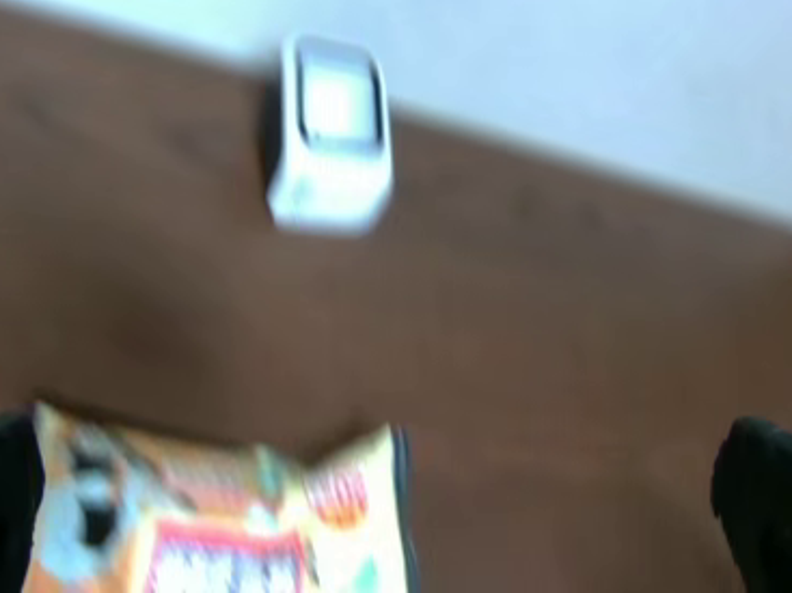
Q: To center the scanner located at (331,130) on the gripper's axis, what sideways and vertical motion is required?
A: You'd move 3.1 cm to the left and 10.7 cm down.
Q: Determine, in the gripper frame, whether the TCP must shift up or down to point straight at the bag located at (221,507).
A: In the end effector's frame, pointing straight at the bag located at (221,507) requires the gripper to move down.
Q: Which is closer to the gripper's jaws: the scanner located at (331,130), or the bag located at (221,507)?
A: The bag sits closer.
